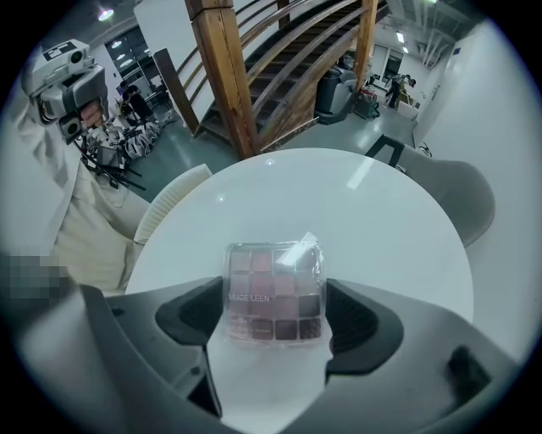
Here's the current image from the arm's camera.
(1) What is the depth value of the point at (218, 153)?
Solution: The estimated depth of the point at (218, 153) from the camera is 135.3 centimetres.
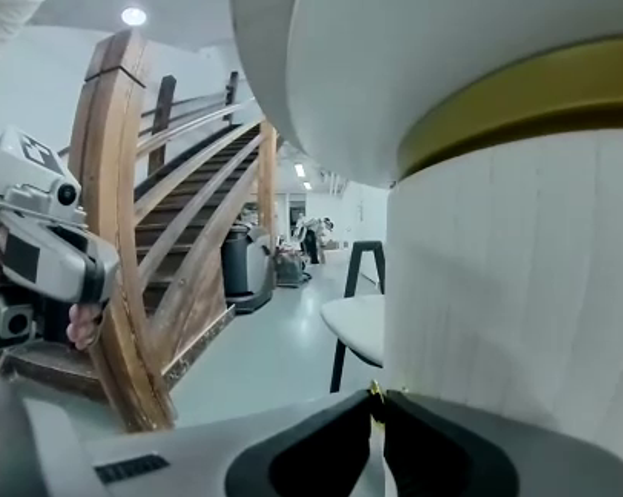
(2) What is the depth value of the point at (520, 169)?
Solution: The estimated depth of the point at (520, 169) from the camera is 5.5 centimetres.
